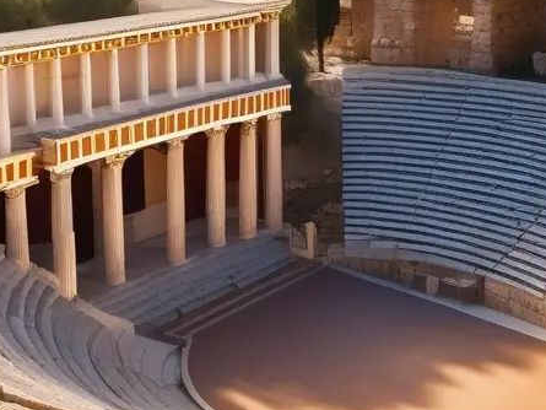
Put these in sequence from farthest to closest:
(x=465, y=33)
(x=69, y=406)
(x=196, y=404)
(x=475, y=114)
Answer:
1. (x=465, y=33)
2. (x=475, y=114)
3. (x=196, y=404)
4. (x=69, y=406)

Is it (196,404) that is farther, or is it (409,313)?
(409,313)

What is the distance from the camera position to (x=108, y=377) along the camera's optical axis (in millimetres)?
20388

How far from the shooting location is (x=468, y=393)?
69.5ft

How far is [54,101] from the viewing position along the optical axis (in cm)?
2304

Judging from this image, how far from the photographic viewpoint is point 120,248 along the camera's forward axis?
24661 mm

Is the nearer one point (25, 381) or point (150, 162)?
point (25, 381)

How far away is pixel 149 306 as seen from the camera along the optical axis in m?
24.4

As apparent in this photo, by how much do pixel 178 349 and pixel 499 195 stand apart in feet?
27.3

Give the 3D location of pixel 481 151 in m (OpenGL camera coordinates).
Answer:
(4.88, 1.26, -28.54)

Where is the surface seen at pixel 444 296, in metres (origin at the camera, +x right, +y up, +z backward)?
(3.62, -1.92, -25.64)

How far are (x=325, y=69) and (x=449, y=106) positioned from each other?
5.49m

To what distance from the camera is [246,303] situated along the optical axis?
25681 millimetres

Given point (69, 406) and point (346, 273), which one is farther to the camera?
point (346, 273)

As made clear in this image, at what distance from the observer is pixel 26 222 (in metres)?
23.4

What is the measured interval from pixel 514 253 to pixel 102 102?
8896mm

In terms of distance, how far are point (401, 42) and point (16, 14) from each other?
1095 centimetres

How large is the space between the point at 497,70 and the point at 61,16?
11.3m

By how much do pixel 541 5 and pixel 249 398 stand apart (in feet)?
55.6

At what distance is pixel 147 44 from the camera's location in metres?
24.9

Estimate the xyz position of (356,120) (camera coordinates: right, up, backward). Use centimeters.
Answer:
(208, 209, -3065)

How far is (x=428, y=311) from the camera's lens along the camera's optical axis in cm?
2498

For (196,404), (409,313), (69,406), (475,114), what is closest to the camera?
(69,406)
